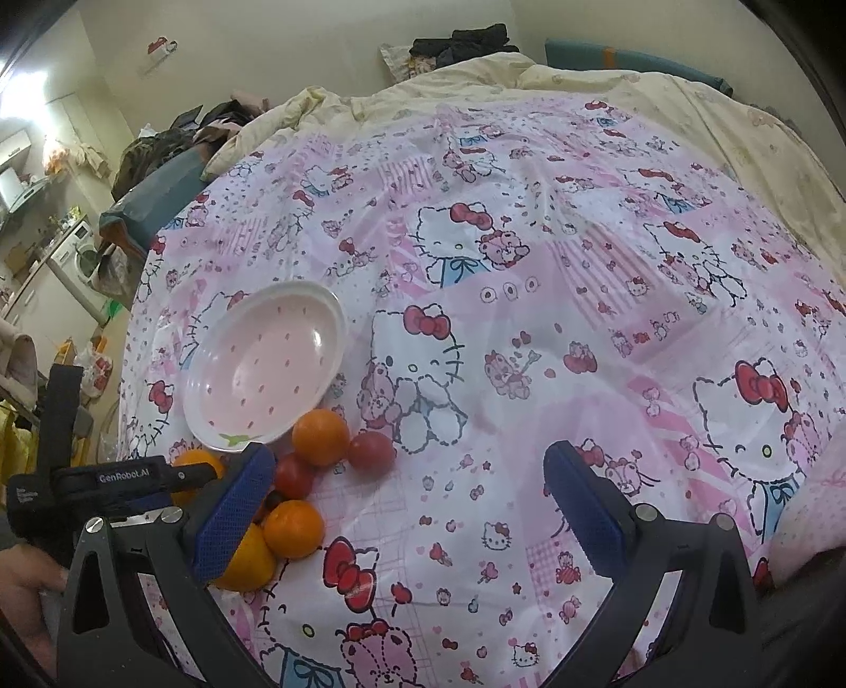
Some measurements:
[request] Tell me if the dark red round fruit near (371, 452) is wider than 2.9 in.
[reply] no
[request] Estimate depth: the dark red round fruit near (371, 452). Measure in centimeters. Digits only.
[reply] 21.1
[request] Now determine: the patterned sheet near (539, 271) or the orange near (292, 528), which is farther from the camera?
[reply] patterned sheet
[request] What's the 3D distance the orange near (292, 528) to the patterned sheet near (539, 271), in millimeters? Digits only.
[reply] 288
